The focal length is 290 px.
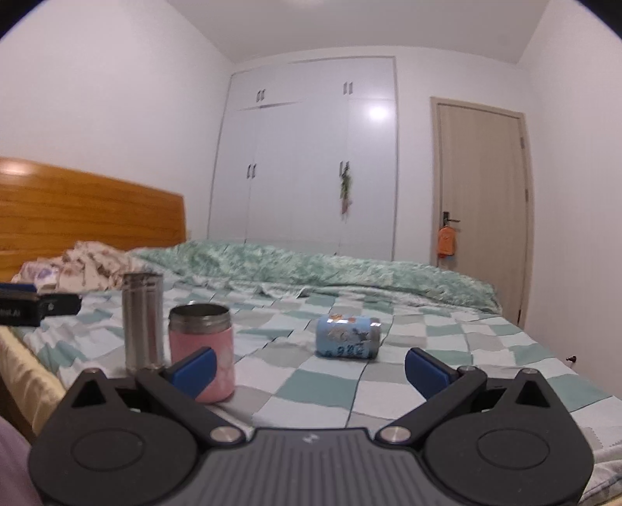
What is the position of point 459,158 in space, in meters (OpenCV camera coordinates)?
(1.241, -1.031, 2.052)

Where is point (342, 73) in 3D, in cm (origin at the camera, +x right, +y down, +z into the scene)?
(29.1, -199.0, 224.9)

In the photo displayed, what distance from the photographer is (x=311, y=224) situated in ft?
7.966

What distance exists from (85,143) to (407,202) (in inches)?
94.98

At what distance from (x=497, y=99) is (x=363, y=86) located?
4.283ft

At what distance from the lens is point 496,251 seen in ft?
6.661

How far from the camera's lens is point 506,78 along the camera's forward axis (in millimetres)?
1813

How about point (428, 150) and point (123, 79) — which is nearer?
point (123, 79)

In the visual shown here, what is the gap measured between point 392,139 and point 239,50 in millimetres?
1940

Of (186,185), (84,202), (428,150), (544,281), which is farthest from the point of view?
(186,185)

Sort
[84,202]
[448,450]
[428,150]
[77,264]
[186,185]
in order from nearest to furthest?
[448,450], [77,264], [84,202], [428,150], [186,185]

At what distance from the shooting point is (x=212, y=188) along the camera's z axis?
2.679m

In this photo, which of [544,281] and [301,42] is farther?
[301,42]

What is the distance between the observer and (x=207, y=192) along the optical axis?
262.4 centimetres

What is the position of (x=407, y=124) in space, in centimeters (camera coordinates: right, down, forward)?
(82.5, -135.7, 214.6)

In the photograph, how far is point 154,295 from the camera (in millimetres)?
350

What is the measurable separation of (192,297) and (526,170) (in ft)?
8.822

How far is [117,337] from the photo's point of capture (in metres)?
0.458

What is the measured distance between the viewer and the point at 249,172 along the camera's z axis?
8.400 ft

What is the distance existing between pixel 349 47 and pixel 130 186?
2433 millimetres

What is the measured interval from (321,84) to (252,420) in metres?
2.870

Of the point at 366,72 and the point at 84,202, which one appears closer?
the point at 84,202

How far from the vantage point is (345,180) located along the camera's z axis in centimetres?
230.8
